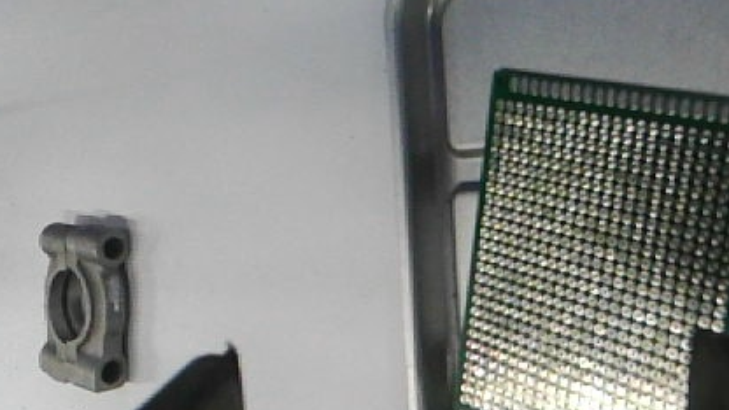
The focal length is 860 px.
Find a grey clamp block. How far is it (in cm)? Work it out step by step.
Location: (84, 353)
Endpoints: (82, 386), (86, 224)
Apparent size = sqrt((86 - 82)**2 + (386 - 224)**2) = 162 px
Real size ~ 5.3 cm
Distance from the camera = focal length * real size / apparent size = 860 * 5.3 / 162 = 28.1 cm
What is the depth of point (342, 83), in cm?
21.8
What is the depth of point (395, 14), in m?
0.192
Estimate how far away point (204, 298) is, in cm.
25.9
